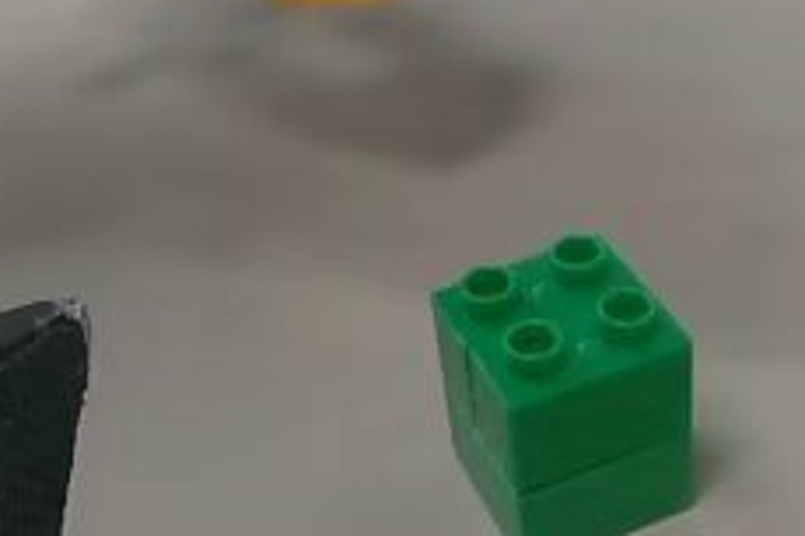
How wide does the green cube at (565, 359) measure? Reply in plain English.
To grasp the green cube at (565, 359), the gripper must open about 3.8 cm.
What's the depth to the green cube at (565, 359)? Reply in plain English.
Along the camera's viewing axis, the green cube at (565, 359) is 20.0 cm out.
